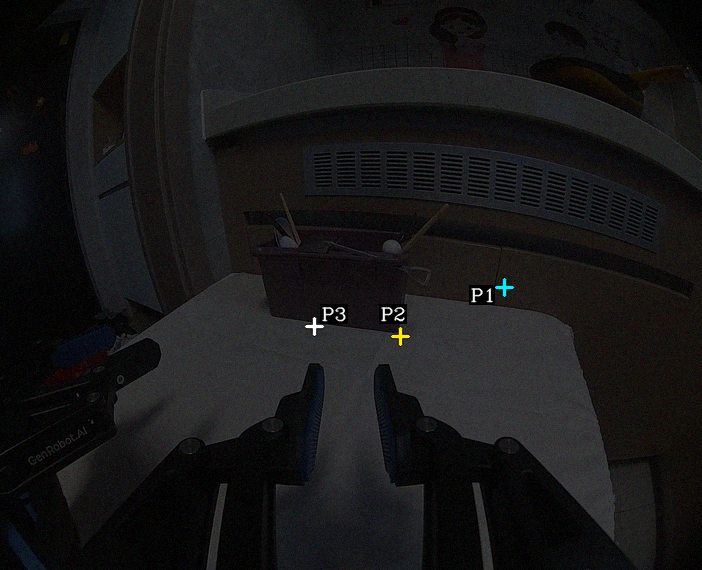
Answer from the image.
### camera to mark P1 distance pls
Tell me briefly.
36.4 centimetres from the camera.

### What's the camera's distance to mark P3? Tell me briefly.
35.5 centimetres.

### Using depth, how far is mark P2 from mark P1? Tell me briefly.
About 18.3 centimetres, straight-line.

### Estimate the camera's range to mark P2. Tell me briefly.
The camera is 32.7 centimetres from mark P2.

